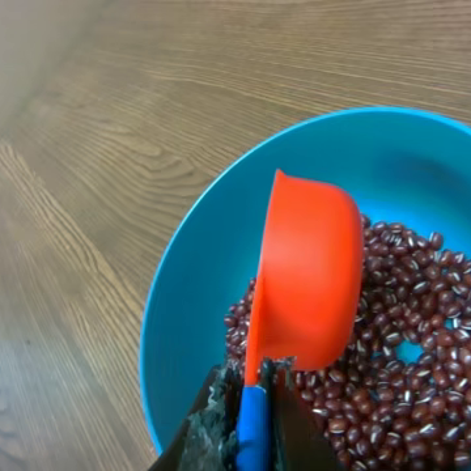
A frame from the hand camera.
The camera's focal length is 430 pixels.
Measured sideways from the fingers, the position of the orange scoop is 0.011 m right.
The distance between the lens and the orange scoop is 0.113 m.
